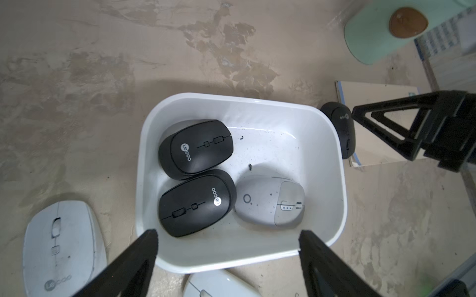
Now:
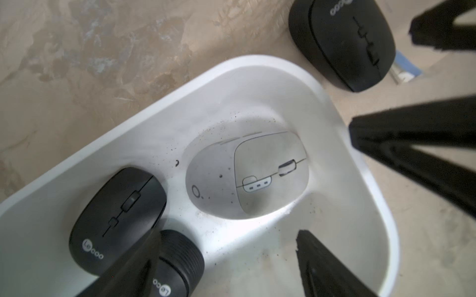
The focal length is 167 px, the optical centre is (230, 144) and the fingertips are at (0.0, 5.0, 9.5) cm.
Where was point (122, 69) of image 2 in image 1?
[235, 72]
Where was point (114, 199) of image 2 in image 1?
[210, 132]
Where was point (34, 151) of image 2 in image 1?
[158, 74]
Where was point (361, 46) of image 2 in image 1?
[345, 138]
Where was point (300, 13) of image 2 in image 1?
[326, 109]
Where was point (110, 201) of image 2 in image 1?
[207, 131]
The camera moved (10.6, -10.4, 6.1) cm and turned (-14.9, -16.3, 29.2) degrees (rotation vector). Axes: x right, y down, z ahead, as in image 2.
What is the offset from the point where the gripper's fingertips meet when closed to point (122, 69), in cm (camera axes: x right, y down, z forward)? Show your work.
Match in image 1: (235, 72)
Lens distortion: small
Corrected for the turn = (235, 72) rotated by (14.9, 16.3, -29.2) degrees = (231, 8)
Disparity in x = 231 − 122 = 109 px
Pixels from centre = 231 − 230 = 1 px
Depth = (focal length × move right − pixels from centre × move ahead) ÷ disparity = (167 × 10.6 − 1 × 6.1) ÷ 109 = (1770.2 − 6.1) ÷ 109 = 1764.1 ÷ 109 = 16.2 cm
Right of the camera ≈ -10.5 cm
Down from the camera ≈ -6.8 cm
From the fingertips = (right, down, depth) − fingertips = (-10.5, -6.8, 16.2) − (0.0, 5.0, 9.5) = (-10.5, -11.8, 6.7) cm
Would closing now pinch that exact spot? no
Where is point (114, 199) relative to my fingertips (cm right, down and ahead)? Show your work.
Match in image 1: (210, 132)
Lens distortion: small
Corrected for the turn = (210, 132) rotated by (14.9, 16.3, -29.2) degrees = (241, 88)
Disparity in x = 241 − 114 = 127 px
Pixels from centre = 241 − 230 = 11 px
Depth = (focal length × move right − pixels from centre × move ahead) ÷ disparity = (167 × 10.6 − 11 × 6.1) ÷ 127 = (1770.2 − 67.1) ÷ 127 = 1703.1 ÷ 127 = 13.4 cm
Right of the camera ≈ -9.3 cm
Down from the camera ≈ 4.2 cm
From the fingertips = (right, down, depth) − fingertips = (-9.3, 4.2, 13.4) − (0.0, 5.0, 9.5) = (-9.3, -0.8, 3.9) cm
Would closing now pinch that exact spot? no
